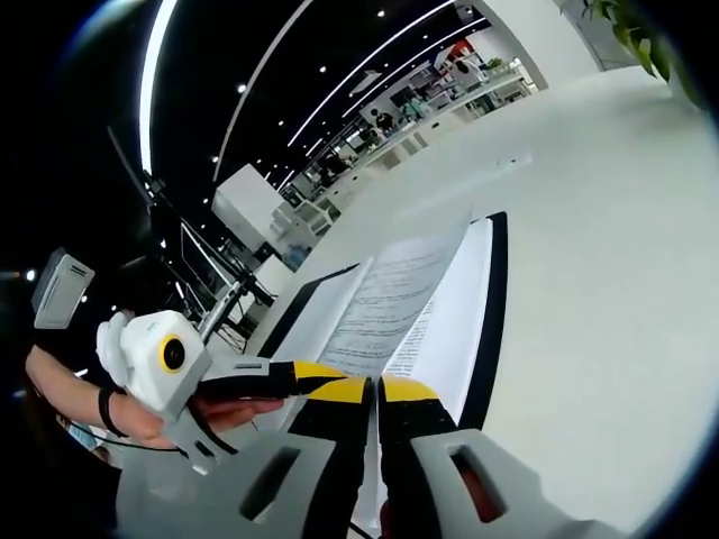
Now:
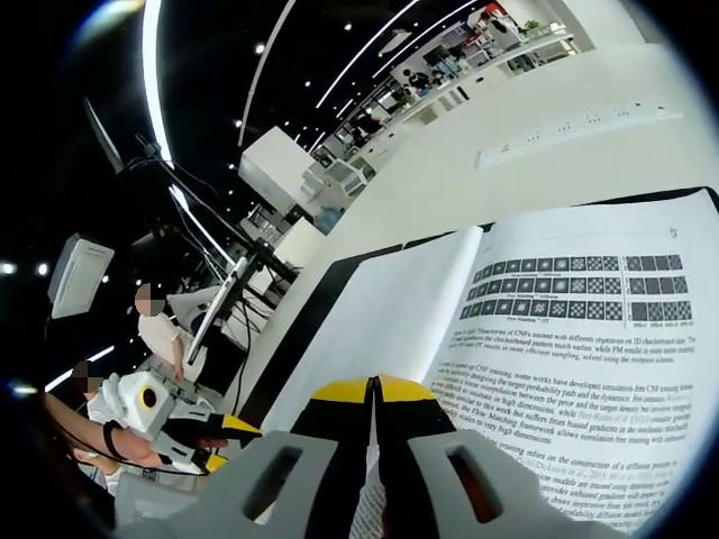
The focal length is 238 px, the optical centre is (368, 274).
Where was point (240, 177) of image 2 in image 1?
[213, 212]
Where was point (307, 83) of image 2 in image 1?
[280, 122]
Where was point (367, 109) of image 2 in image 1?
[336, 148]
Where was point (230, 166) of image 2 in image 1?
[204, 201]
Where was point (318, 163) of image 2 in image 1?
[287, 202]
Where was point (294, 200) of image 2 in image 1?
[264, 237]
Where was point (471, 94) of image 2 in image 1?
[428, 141]
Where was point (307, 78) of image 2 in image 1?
[281, 117]
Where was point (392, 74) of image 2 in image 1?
[361, 113]
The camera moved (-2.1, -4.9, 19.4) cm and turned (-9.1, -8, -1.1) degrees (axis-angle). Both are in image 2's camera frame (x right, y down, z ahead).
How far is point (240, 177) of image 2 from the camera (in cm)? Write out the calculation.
Same point in image 1: (213, 212)
Lens distortion: too large to triangulate
Estimated depth ~ 423.7 cm
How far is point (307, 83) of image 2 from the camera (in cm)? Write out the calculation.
Same point in image 1: (280, 122)
Lens distortion: too large to triangulate
Estimated depth ~ 341.8 cm
